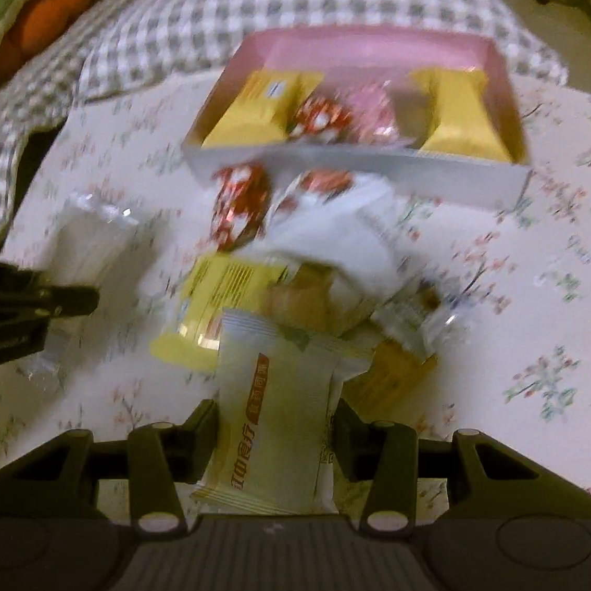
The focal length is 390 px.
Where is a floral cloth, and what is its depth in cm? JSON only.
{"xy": [568, 361], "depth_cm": 19.0}
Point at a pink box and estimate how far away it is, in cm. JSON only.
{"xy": [384, 50], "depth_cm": 32.1}
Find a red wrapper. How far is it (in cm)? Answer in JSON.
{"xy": [242, 201], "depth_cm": 26.4}
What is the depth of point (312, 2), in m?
0.315
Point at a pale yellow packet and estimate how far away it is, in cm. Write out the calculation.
Location: (222, 281)
Opposite edges: (170, 362), (246, 260)
Size in the image = √((246 - 170)² + (362 - 260)²) = 127 px
Real size ≈ 8.2 cm
Distance = focal length × real size / size in the image = 390 × 8.2 / 127 = 25.2 cm
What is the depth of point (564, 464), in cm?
16.8
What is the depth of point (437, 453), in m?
0.085
